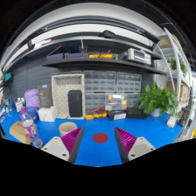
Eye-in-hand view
is the dark panel at pixel [75, 104] thinner than 6cm across
True or false?
False.
Nearer to camera: the leafy green potted plant at pixel [158, 99], or the small flat red round disc at pixel [101, 138]?
The leafy green potted plant at pixel [158, 99] and the small flat red round disc at pixel [101, 138] differ in depth, and the closer of them is the small flat red round disc.
Depth estimate for the dark panel at pixel [75, 104], please.
By my estimate, the dark panel at pixel [75, 104] is 55.2cm from the camera.
Distance from the tan cup-shaped container at pixel [67, 128] to the dark panel at pixel [75, 104]?
The direct distance between the dark panel at pixel [75, 104] and the tan cup-shaped container at pixel [67, 128] works out to 20.7cm.
